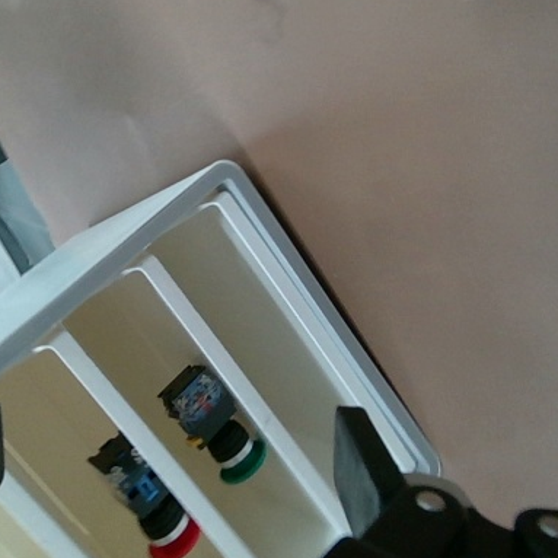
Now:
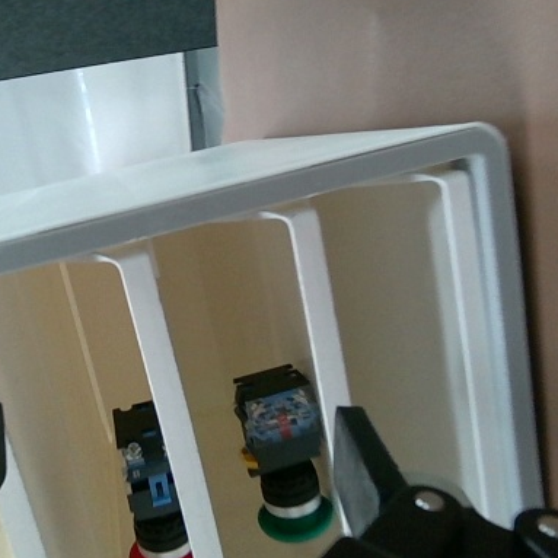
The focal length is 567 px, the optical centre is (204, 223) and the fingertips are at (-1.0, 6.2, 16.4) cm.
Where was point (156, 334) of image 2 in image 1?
[96, 378]
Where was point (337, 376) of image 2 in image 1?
[221, 354]
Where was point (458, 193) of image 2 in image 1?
[229, 205]
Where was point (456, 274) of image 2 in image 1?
[254, 253]
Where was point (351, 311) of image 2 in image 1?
[208, 308]
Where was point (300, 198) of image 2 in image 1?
[141, 251]
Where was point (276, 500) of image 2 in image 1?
[224, 456]
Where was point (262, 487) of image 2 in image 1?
[211, 453]
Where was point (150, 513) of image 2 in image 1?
[148, 509]
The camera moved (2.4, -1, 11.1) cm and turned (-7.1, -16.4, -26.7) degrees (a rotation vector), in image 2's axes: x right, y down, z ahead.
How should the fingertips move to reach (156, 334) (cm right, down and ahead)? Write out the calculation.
Match in image 1: (96, 378)
Lens distortion: small
Without the rotation = (96, 378) rotated by (7.1, 16.4, 26.7) degrees = (215, 278)
Shift in x = 215 - 156 = 59 px
Pixels from centre = 215 - 204 = 11 px
Depth = (focal length * move right - pixels from centre * move ahead) / shift = (567 * 2.4 - 11 * 11.1) / 59 = (1360.8 - 122.1) / 59 = 1238.7 / 59 = 21.0 cm
Right of the camera = (x - centre x) * depth / focal length = (156 - 204) * 21.0 / 567 = -1.8 cm
Down from the camera = (y - centre y) * depth / focal length = (334 - 223) * 21.0 / 567 = 4.1 cm
From the fingertips = (right, down, depth) - fingertips = (-1.8, 4.1, 21.0) - (-1.0, 6.2, 16.4) = (-0.8, -2.1, 4.6) cm
Between the fingers? no
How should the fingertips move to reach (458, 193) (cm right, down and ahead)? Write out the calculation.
Match in image 1: (229, 205)
Lens distortion: small
Without the rotation = (229, 205) rotated by (7.1, 16.4, 26.7) degrees = (416, 186)
Shift in x = 416 - 458 = -42 px
Pixels from centre = 416 - 204 = 212 px
Depth = (focal length * move right - pixels from centre * move ahead) / shift = (567 * 2.4 - 212 * 11.1) / (-42) = (1360.8 - 2353.2) / (-42) = -992.4 / (-42) = 23.6 cm
Right of the camera = (x - centre x) * depth / focal length = (458 - 204) * 23.6 / 567 = 10.6 cm
Down from the camera = (y - centre y) * depth / focal length = (193 - 223) * 23.6 / 567 = -1.2 cm
From the fingertips = (right, down, depth) - fingertips = (10.6, -1.2, 23.6) - (-1.0, 6.2, 16.4) = (11.6, -7.4, 7.2) cm
Between the fingers? no
